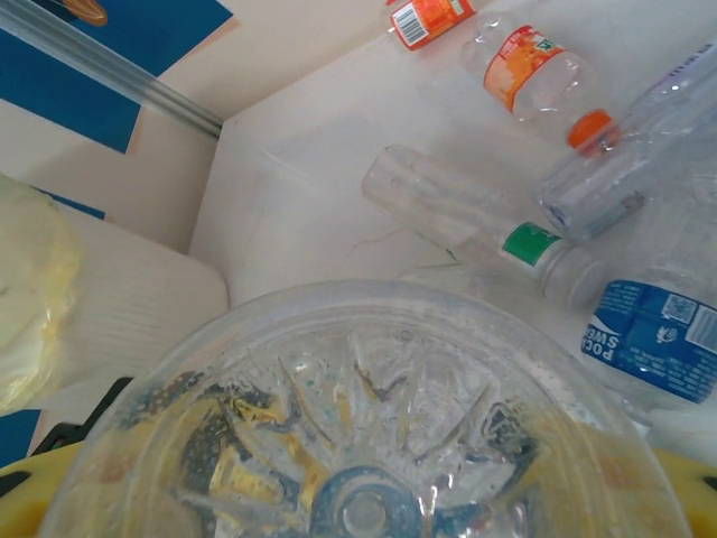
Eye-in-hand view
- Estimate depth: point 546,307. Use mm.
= 318
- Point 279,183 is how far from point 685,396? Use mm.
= 523
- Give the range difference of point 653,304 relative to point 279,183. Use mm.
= -404
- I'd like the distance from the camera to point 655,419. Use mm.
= 255
